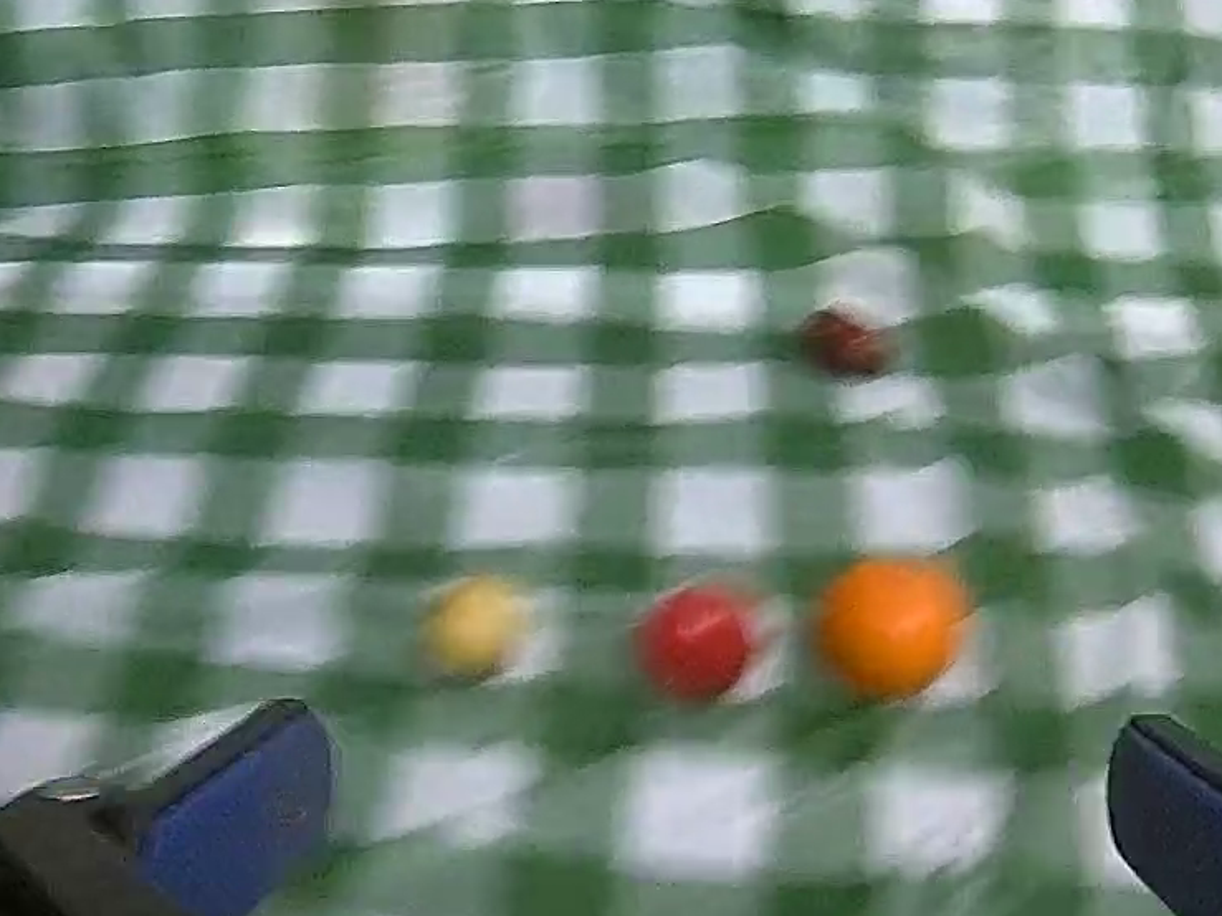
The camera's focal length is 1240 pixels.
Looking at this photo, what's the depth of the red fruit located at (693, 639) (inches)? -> 12.0 in
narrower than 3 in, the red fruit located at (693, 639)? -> Yes
